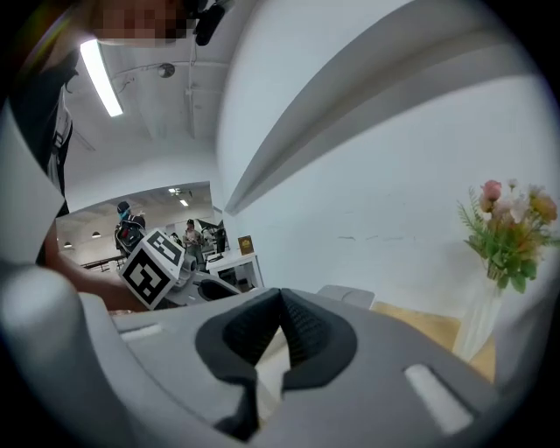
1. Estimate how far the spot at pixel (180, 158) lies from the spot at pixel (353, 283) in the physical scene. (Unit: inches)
My estimate is 137.9 inches.
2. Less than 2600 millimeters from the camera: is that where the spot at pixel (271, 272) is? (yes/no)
Yes.
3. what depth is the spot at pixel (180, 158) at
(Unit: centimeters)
It's roughly 230.6 centimeters from the lens.
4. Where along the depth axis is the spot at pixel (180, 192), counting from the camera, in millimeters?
It's about 4579 millimeters away.
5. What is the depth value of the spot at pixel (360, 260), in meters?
About 0.477 meters.
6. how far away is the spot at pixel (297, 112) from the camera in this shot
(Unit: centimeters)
45.2 centimeters.
